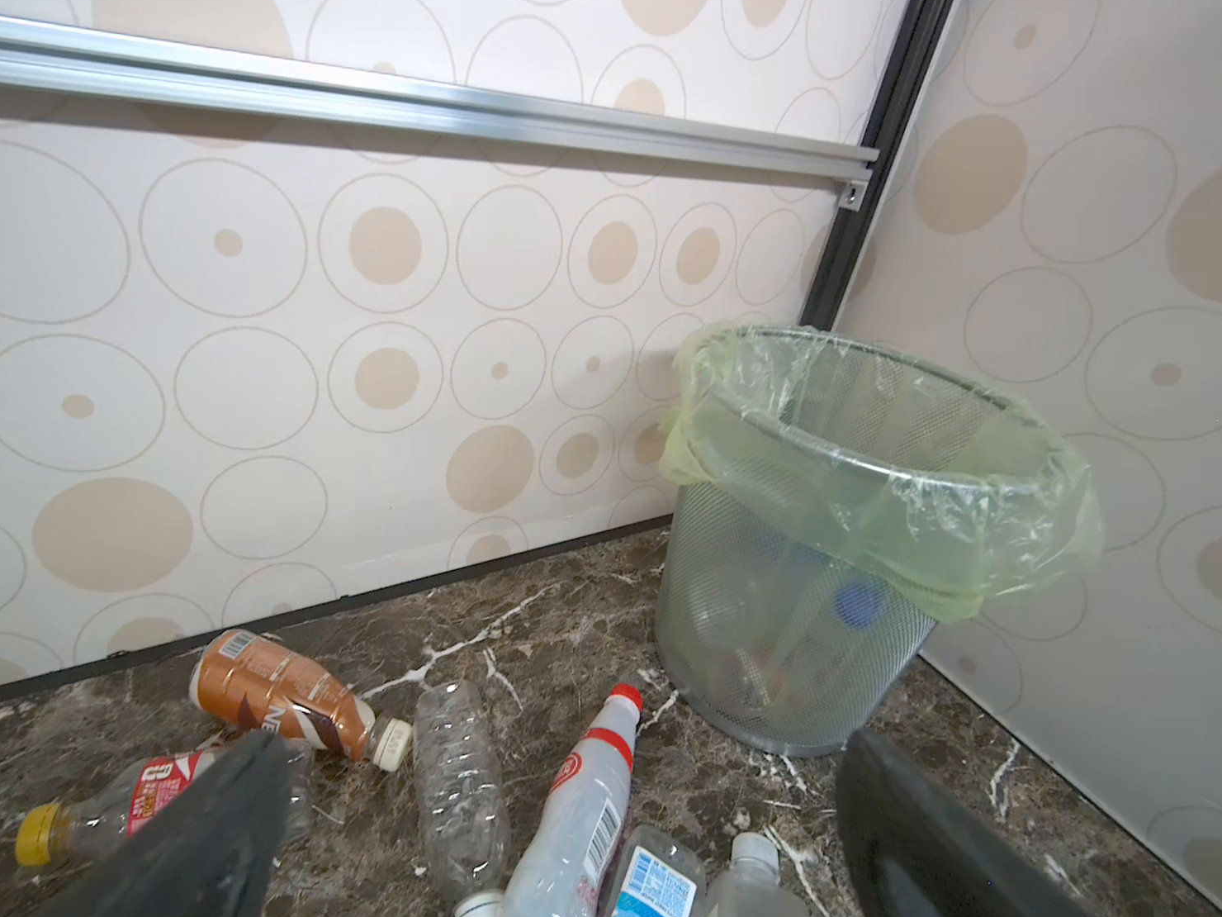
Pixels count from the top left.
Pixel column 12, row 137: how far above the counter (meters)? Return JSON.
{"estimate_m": 0.373}
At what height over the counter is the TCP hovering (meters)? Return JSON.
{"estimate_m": 0.337}
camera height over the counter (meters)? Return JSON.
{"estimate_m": 0.427}
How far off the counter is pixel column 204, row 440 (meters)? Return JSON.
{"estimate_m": 0.167}
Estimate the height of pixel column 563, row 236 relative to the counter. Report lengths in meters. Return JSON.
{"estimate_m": 0.331}
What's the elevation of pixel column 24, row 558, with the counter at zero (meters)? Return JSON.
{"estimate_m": 0.089}
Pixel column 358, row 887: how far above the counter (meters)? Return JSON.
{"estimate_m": 0.000}
